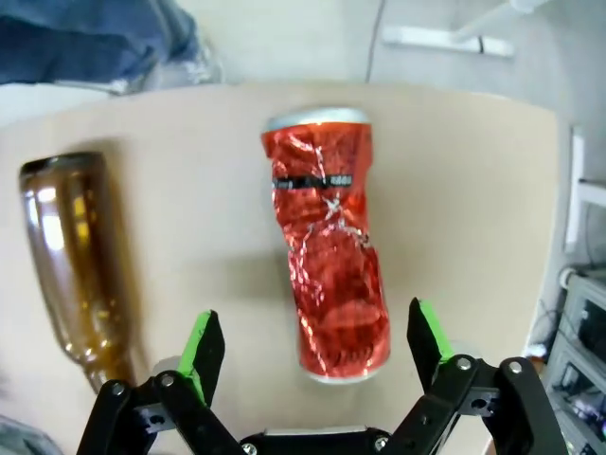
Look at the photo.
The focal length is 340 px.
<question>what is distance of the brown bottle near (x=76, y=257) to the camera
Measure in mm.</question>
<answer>149 mm.</answer>
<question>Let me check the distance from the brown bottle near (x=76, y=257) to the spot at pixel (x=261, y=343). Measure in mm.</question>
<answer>117 mm.</answer>
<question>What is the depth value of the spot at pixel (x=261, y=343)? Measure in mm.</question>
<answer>199 mm.</answer>
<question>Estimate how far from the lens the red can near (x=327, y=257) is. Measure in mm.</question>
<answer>141 mm.</answer>
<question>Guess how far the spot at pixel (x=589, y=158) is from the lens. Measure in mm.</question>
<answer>997 mm.</answer>
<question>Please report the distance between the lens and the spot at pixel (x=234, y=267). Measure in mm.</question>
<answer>187 mm.</answer>
